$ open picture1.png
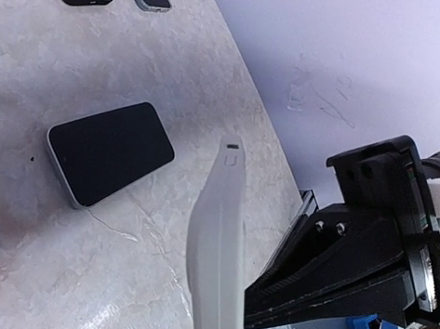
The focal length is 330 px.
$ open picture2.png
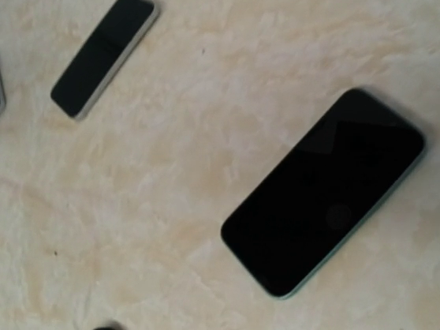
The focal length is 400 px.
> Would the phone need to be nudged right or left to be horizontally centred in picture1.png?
right
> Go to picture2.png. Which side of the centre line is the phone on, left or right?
right
